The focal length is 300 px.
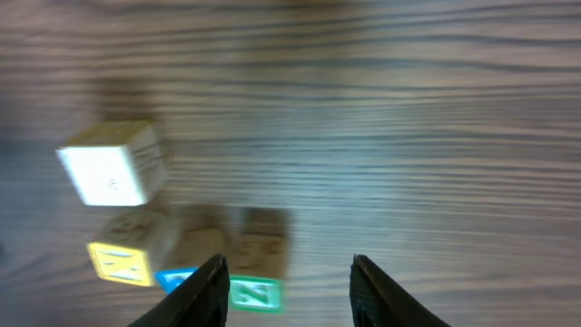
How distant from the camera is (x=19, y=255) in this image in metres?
0.21

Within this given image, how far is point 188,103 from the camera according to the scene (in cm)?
13.7

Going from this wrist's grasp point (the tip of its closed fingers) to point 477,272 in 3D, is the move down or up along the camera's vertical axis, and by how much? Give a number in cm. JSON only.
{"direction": "down", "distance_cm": 3.0}

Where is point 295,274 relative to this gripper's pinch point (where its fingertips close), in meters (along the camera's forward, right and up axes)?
(0.095, 0.005, -0.038)

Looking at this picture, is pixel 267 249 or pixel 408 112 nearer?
pixel 408 112

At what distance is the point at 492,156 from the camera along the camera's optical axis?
13.3cm

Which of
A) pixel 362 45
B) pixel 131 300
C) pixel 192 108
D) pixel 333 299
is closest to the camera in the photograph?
pixel 362 45

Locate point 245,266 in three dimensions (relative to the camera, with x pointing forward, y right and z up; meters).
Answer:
(0.155, -0.022, -0.055)

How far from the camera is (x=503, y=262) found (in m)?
0.16

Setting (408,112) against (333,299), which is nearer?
(408,112)

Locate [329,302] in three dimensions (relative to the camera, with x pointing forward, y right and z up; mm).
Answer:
(200, 29, -96)

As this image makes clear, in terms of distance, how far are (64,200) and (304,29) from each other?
0.17 meters

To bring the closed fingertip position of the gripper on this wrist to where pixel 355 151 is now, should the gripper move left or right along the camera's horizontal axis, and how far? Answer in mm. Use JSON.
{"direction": "right", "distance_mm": 32}

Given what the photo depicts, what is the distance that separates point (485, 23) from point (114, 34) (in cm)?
14.7

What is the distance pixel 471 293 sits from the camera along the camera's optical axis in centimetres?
18.0

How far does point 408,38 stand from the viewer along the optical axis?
11.2 cm

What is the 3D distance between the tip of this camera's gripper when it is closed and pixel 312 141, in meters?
0.06

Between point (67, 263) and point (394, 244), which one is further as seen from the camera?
point (67, 263)

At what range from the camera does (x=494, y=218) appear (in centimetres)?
15.0

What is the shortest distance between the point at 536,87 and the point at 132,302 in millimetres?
286

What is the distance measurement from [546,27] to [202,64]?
0.433 feet

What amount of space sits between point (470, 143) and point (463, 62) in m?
0.04

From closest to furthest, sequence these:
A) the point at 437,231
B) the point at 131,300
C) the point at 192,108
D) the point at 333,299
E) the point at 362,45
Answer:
the point at 362,45, the point at 192,108, the point at 437,231, the point at 333,299, the point at 131,300

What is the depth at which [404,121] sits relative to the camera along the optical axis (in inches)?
5.09

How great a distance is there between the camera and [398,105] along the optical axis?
0.13m

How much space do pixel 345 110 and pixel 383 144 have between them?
2.5 centimetres

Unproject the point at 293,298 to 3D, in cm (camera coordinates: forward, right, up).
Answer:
(20.3, 0.4, -9.4)
